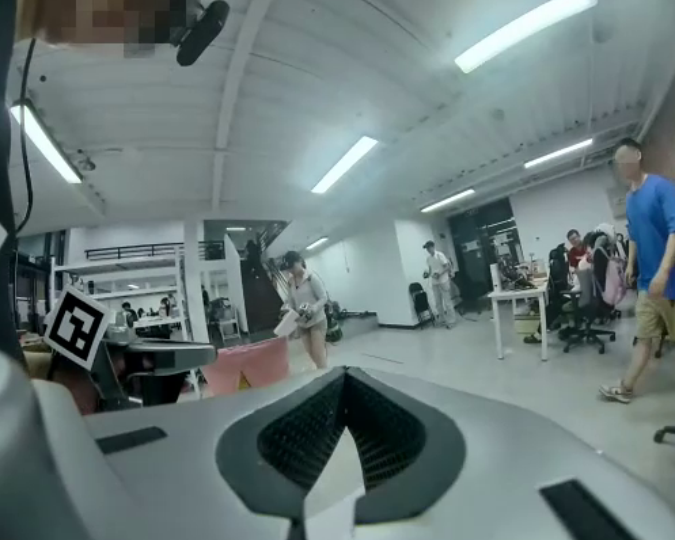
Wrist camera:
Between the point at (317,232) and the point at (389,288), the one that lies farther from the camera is the point at (317,232).
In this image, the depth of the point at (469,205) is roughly 440cm.
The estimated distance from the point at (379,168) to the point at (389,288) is 263cm.
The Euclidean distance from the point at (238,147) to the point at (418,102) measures 209cm.
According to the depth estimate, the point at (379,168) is 268cm from the camera.
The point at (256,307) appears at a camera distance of 587cm.
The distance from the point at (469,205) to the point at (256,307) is 644cm.
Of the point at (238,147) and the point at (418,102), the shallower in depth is the point at (418,102).
